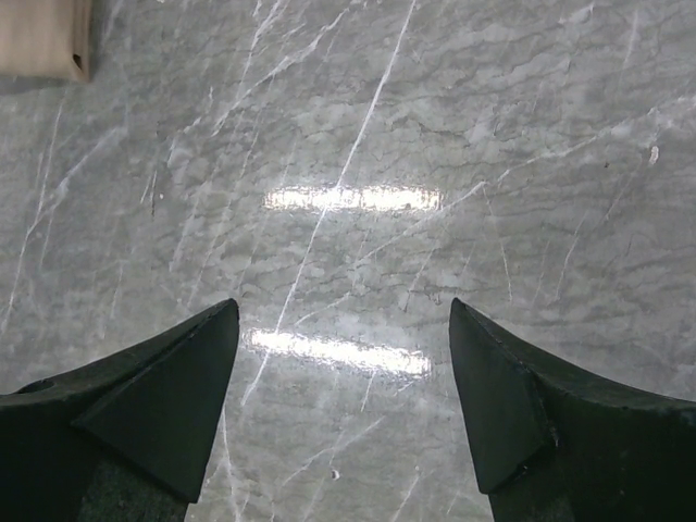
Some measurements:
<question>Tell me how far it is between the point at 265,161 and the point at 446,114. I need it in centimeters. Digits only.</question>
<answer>12.7</answer>
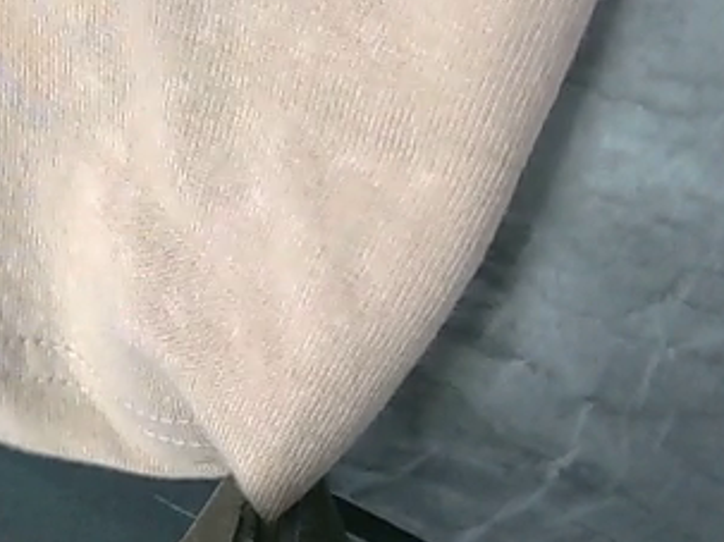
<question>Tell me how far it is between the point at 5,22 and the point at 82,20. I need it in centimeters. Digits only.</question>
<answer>1.3</answer>
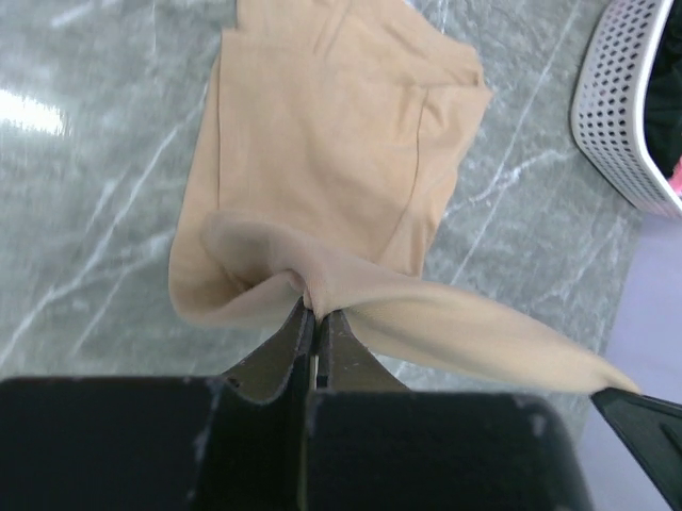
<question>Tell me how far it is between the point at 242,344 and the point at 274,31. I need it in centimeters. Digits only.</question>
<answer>22.4</answer>
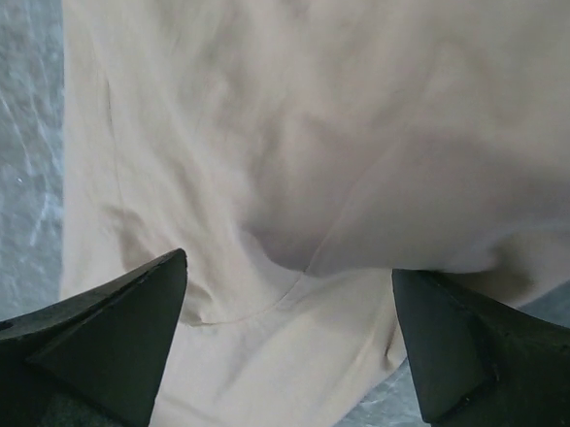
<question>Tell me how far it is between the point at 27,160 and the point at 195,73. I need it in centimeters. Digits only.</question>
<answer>19.0</answer>
